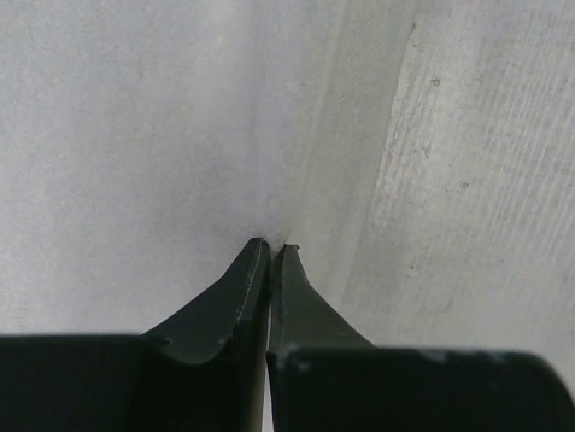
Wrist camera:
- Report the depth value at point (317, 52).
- Its depth is about 15.4 centimeters.
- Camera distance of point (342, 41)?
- Approximately 15.4 centimeters.
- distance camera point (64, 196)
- Point (64, 196) sits about 16.9 centimeters away.
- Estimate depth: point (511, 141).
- Roughly 16.9 centimeters.
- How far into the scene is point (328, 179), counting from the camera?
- I'd estimate 17.1 centimeters.
